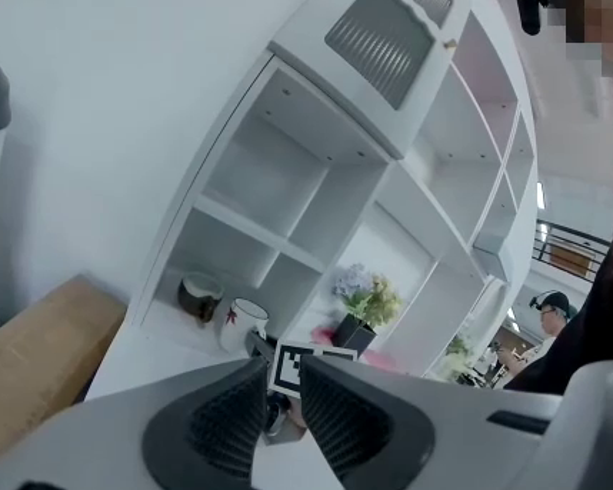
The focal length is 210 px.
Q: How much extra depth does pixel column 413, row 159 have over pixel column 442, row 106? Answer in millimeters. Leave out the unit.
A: 184
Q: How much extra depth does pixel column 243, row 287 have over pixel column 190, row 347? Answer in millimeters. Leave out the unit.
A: 259
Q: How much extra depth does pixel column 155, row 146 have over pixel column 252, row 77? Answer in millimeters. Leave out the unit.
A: 143
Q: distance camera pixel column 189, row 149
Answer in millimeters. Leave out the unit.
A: 436
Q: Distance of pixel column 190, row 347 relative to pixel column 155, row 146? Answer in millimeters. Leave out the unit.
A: 451
